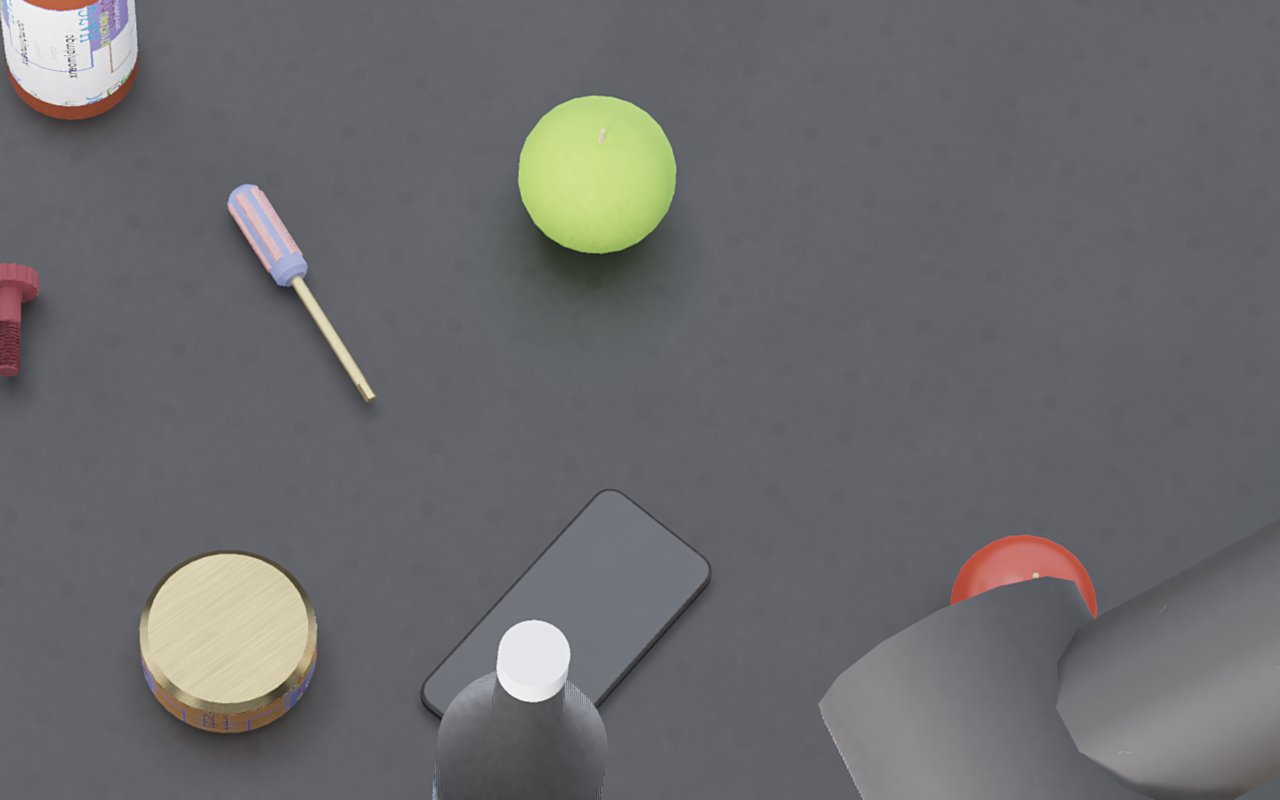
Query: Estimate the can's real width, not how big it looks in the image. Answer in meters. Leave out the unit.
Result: 0.08
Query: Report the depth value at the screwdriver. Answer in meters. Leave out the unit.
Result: 2.31
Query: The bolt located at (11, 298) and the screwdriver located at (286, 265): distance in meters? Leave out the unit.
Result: 0.14
